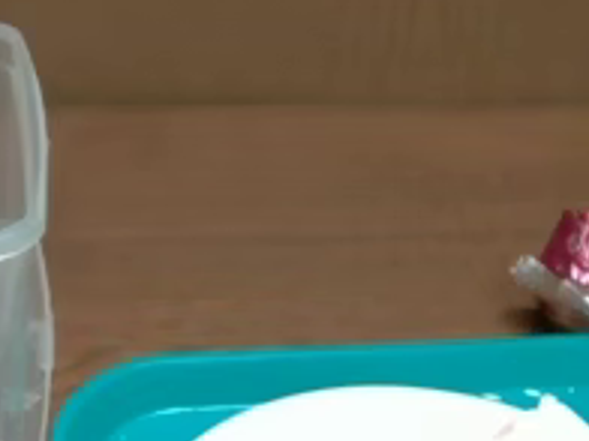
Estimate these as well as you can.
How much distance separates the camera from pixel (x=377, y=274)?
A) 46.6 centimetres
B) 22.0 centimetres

A)

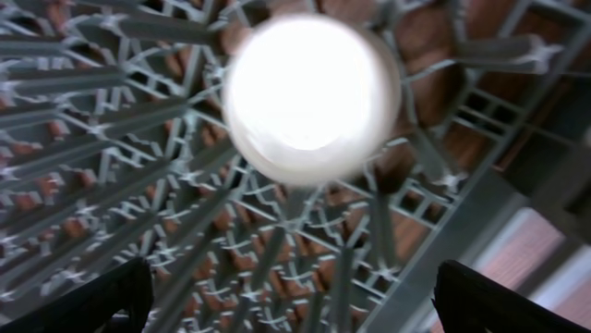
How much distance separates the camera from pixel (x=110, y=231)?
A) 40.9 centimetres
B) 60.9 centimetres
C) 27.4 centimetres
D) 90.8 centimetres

C)

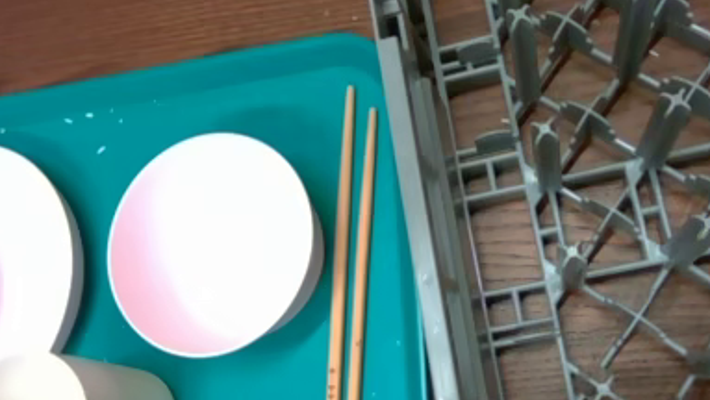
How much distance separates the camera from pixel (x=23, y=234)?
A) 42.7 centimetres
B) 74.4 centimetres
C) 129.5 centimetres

A)

